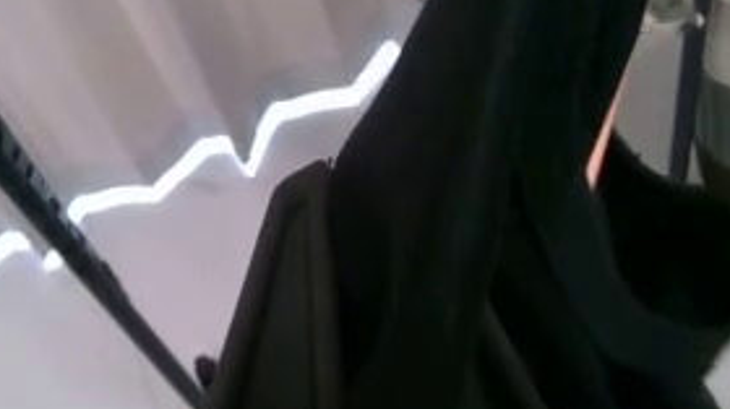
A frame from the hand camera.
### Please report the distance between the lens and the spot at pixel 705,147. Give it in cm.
118.7 cm.

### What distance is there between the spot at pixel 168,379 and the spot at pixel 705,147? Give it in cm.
76.9 cm.

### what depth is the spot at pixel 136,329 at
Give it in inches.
33.2 in.

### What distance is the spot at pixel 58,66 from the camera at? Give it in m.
1.275 m.

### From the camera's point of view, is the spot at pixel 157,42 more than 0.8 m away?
Yes.

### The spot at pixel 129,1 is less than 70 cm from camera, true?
No.

